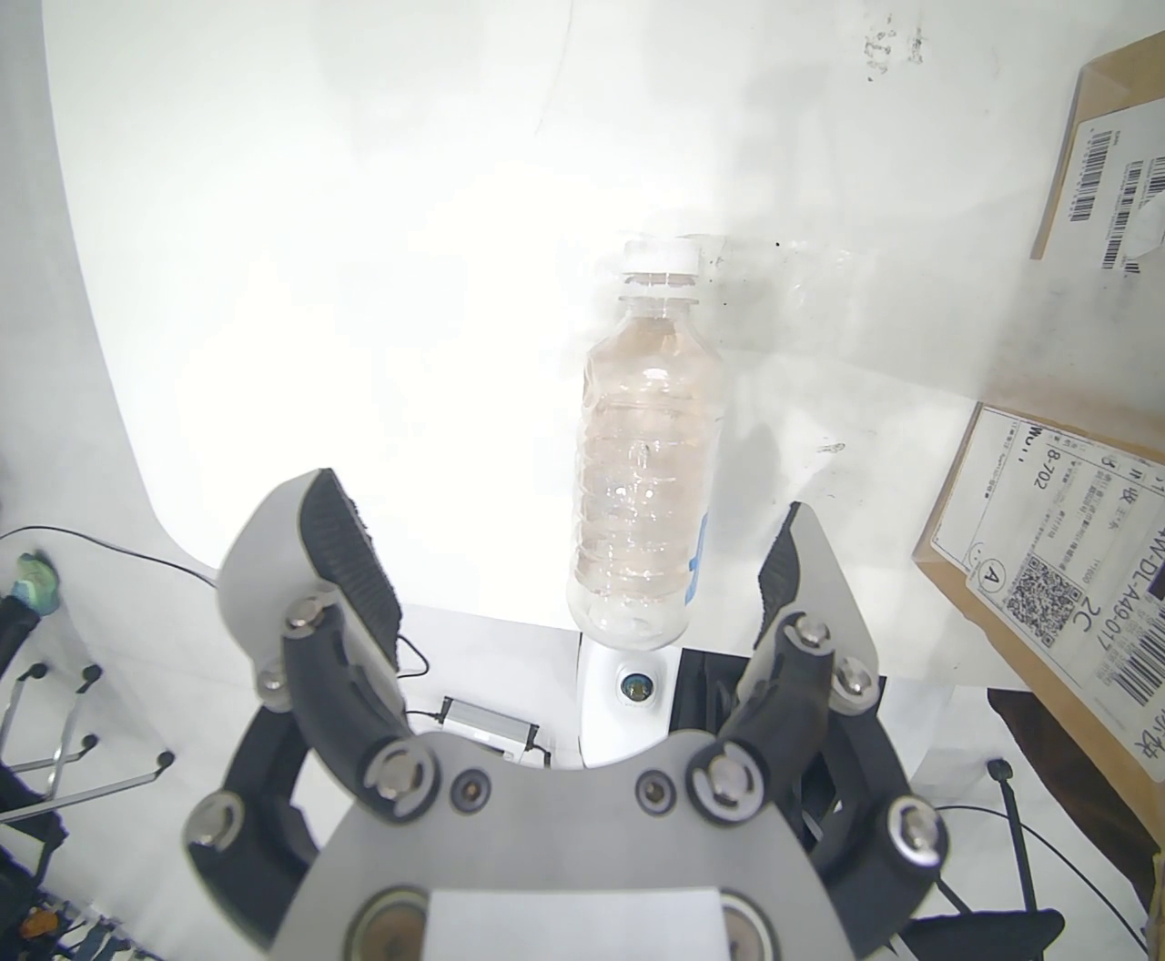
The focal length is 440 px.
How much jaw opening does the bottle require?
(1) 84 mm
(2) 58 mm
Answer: 2
